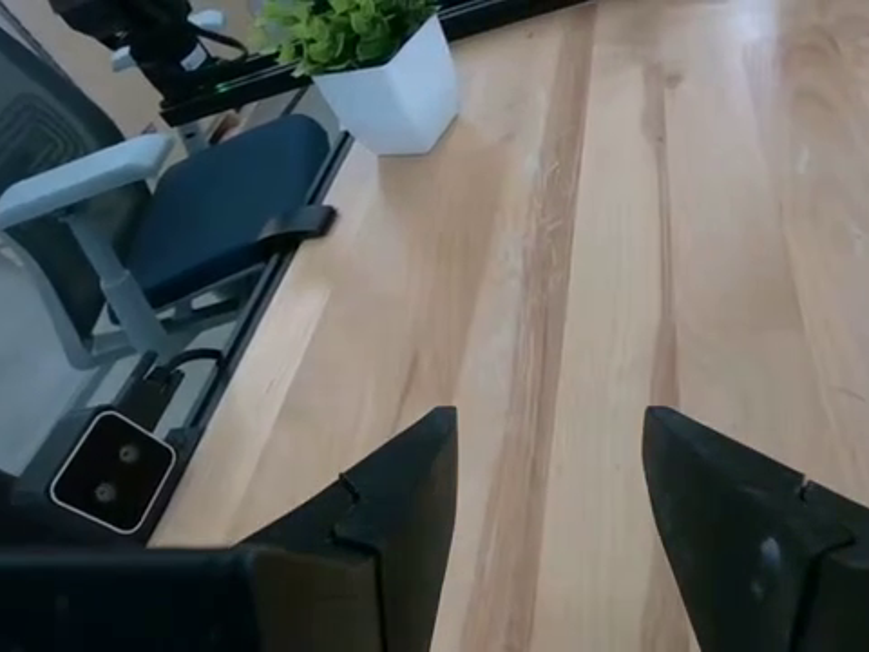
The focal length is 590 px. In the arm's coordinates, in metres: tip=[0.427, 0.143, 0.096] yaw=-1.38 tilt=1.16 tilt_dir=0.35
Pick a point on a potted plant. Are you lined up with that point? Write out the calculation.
Potted plant: pixel (366, 44)
Spot straight below the gripper: (643, 607)
Error right in the picture ≈ -0.089 m
Error up in the picture ≈ 0.290 m
Picture right, in the arm's axes = (cos(yaw), sin(yaw)) = (cos(-1.38), sin(-1.38)) = (0.190, -0.982)
Picture up, in the arm's axes = (-sin(yaw), cos(yaw)) = (0.982, 0.190)
Move = error right × picture right + error up × picture up = -0.089 × (0.190, -0.982) + 0.290 × (0.982, 0.190) = (0.268, 0.142) m
Goal = tip + move = (0.427, 0.143) + (0.268, 0.142) = (0.695, 0.285) m
Length of the move = √(0.268² + 0.142²) = 0.303 m
Lined up (within 0.02 m)? 0.303 ≥ 0.02, so no
